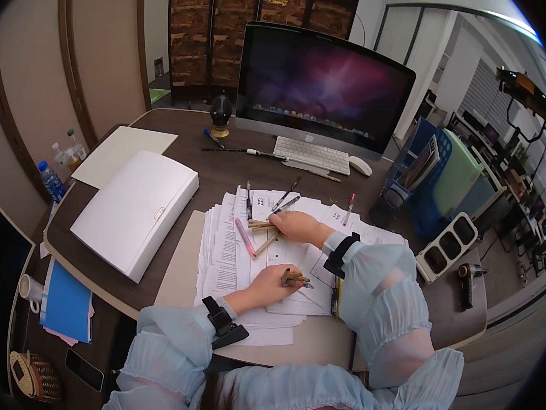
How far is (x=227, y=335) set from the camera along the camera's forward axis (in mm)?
326

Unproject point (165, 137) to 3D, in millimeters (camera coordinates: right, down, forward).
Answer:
(-385, -243, 656)

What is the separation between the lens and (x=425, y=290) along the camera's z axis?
20.38 inches

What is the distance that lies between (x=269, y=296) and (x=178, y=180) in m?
0.34

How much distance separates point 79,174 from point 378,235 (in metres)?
1.01

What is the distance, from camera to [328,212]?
588 millimetres

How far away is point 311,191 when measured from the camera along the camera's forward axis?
63.2cm

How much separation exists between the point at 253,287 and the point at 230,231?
0.17m

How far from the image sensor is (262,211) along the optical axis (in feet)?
1.83

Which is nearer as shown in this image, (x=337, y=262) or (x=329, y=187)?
(x=337, y=262)

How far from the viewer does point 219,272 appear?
42.4cm

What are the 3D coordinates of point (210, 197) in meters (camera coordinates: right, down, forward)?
(-0.167, -0.019, 0.542)

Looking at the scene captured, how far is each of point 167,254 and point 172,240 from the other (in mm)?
41

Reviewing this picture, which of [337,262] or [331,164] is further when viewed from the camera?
[331,164]

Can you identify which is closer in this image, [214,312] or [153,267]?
[214,312]

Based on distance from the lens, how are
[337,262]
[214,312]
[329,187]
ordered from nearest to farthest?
1. [214,312]
2. [337,262]
3. [329,187]

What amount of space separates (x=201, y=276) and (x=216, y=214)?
16.5cm

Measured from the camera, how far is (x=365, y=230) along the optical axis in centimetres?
57.3

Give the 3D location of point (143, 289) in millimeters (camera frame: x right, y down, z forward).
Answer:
(-281, 187, 367)

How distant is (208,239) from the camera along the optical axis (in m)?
0.47

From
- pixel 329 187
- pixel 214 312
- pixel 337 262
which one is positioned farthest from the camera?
pixel 329 187

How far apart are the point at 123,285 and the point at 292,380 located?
1.321 ft

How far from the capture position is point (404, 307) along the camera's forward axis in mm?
250
